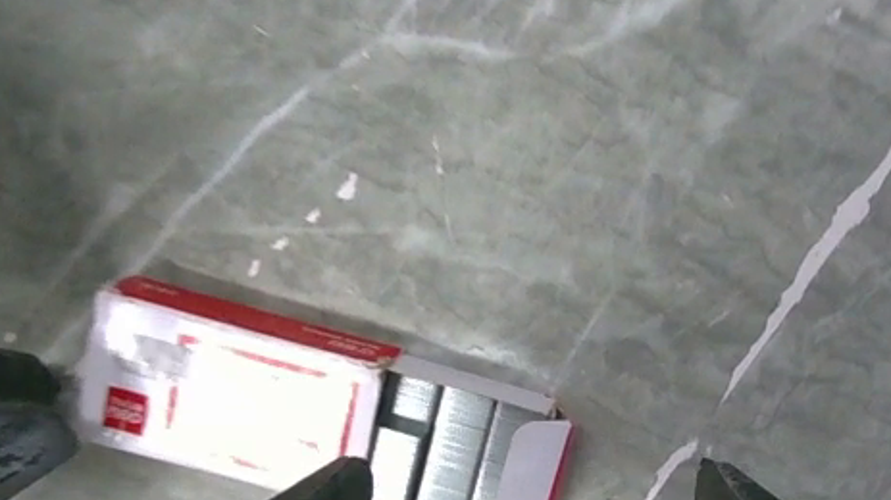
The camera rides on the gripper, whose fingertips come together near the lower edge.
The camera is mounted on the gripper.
If the end effector travels 20 mm straight along where it's pointed, does it stop short of the box near x=228, y=389? Yes or no?
=> yes
how far is the box near x=228, y=389 off the gripper centerline, left or right? (in mm)
=> left by 71 mm
